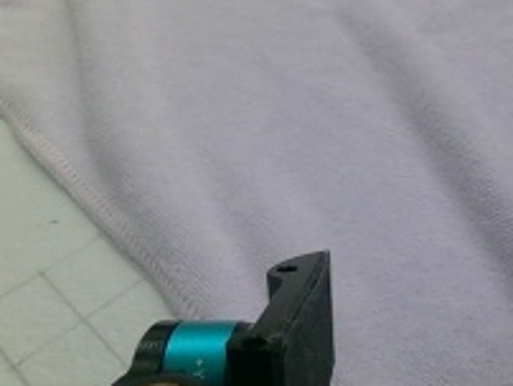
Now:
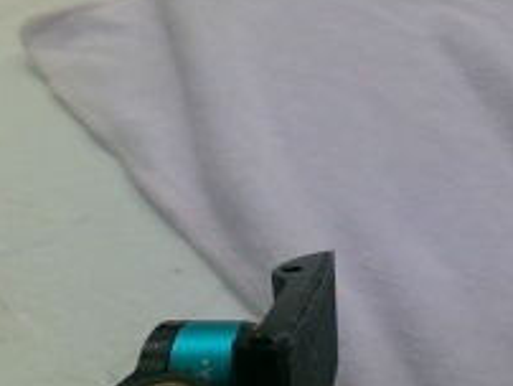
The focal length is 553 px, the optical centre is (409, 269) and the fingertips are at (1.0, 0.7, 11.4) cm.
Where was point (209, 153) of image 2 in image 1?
[93, 111]
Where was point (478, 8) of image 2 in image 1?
out of view
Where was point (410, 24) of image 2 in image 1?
[310, 0]
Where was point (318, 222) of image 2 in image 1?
[202, 178]
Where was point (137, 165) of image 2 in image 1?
[23, 126]
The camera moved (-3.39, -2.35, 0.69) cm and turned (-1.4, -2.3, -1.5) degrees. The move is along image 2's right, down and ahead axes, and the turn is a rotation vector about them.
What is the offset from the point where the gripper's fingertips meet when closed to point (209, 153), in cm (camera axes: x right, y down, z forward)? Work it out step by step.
Match in image 1: (93, 111)
Lens distortion: small
Without the rotation = (93, 111) rotated by (1.4, 2.3, 1.5) degrees = (124, 92)
Disparity in x = 124 − 209 = -85 px
Pixels from centre = 124 − 409 = -285 px
Depth = (focal length × move right − pixels from centre × move ahead) ÷ disparity = (553 × (-3.39) − (-285) × 0.69) ÷ (-85) = (-1874.67 − (-196.65)) ÷ (-85) = -1678.02 ÷ (-85) = 19.7 cm
Right of the camera = (x − centre x) × depth ÷ focal length = (209 − 409) × 19.7 ÷ 553 = -7.1 cm
Down from the camera = (y − centre y) × depth ÷ focal length = (153 − 269) × 19.7 ÷ 553 = -4.1 cm
From the fingertips = (right, down, depth) − fingertips = (-7.1, -4.1, 19.7) − (1.0, 0.7, 11.4) = (-8.1, -4.8, 8.3) cm
If I closed now, would that point be between the fingertips? no
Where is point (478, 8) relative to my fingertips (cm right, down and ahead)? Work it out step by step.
Match in image 1: out of view, so can't triangulate
Depth ≈ 27.0 cm
Right of the camera = (x − centre x) × depth ÷ focal length = (478 − 409) × 27.0 ÷ 553 = 3.4 cm
Down from the camera = (y − centre y) × depth ÷ focal length = (8 − 269) × 27.0 ÷ 553 = -12.7 cm
From the fingertips = (right, down, depth) − fingertips = (3.4, -12.7, 27.0) − (1.0, 0.7, 11.4) = (2.4, -13.4, 15.6) cm
If I closed now, would that point be between the fingertips? no
